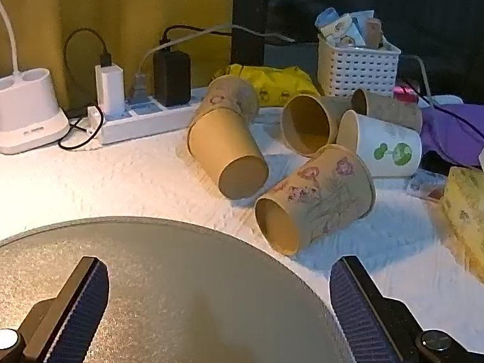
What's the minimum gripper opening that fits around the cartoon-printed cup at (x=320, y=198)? 0.059 metres.
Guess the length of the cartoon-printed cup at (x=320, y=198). 0.102 metres.
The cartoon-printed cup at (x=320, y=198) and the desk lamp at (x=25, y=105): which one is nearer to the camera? The cartoon-printed cup.
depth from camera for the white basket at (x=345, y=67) 0.482 metres.
